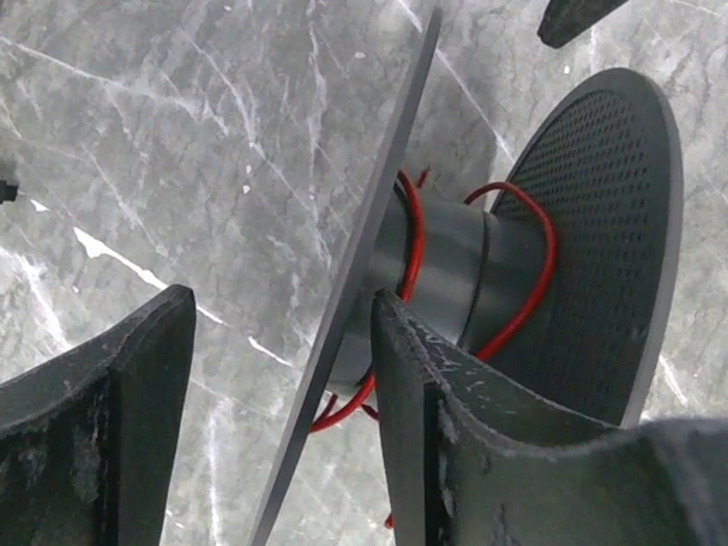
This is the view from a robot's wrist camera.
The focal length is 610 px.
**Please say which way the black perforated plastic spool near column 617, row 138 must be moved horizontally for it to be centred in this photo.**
Left

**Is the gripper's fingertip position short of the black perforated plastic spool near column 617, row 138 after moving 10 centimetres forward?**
No

